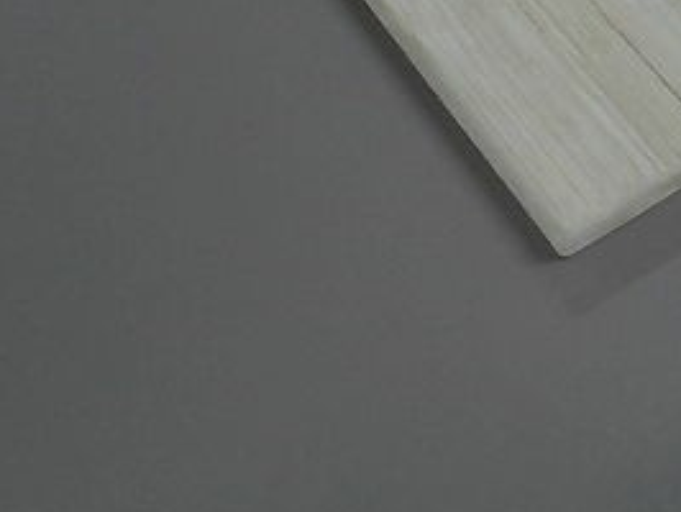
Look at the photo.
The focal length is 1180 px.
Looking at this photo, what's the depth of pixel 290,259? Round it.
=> 41 centimetres
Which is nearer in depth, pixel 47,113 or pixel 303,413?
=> pixel 303,413
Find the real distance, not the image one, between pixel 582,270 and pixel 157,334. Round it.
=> 14 centimetres
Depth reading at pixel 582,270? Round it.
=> 39 centimetres
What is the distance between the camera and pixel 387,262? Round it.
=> 40 centimetres
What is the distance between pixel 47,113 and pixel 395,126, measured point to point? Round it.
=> 13 centimetres
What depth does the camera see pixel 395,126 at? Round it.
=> 43 centimetres
